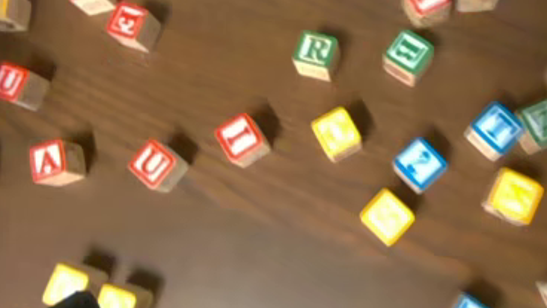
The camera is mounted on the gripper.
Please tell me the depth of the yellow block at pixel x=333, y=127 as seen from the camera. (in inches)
15 in
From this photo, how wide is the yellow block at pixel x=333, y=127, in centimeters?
3 cm
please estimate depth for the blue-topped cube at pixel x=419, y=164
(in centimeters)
37 cm
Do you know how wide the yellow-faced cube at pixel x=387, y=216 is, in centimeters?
3 cm
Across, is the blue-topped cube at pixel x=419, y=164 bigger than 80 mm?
no
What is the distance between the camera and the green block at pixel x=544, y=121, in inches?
14 in
